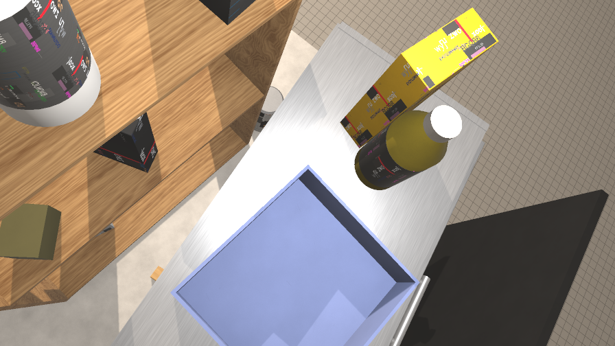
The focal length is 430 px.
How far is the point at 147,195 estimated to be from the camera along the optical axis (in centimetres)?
91.6

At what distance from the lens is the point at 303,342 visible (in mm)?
439

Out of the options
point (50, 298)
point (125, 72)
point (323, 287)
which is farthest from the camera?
point (50, 298)

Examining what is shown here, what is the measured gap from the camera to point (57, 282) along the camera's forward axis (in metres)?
0.836

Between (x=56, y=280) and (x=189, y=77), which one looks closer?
(x=189, y=77)

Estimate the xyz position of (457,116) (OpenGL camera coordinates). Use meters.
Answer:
(0.130, 0.049, -0.374)

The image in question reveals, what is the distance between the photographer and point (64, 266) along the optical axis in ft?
2.775

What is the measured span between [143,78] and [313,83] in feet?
0.641

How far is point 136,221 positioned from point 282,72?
19.27 inches

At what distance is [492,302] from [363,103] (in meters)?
0.762

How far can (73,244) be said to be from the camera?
0.610 metres

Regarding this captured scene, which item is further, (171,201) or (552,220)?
(552,220)

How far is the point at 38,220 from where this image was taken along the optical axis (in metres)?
0.554

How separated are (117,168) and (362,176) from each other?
383 mm

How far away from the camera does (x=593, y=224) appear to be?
902mm

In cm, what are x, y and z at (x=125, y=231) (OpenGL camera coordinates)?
(-37.4, -12.1, -88.8)

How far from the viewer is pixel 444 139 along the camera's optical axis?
1.213 ft
